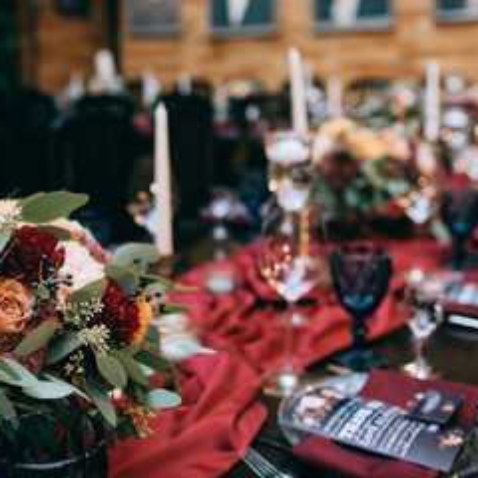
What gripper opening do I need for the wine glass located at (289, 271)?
0.3 ft, roughly.

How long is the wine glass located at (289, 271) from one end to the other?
0.8 ft, roughly.

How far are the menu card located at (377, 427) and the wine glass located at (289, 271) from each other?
Roughly 0.9 ft.

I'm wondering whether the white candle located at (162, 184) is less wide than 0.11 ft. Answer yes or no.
yes

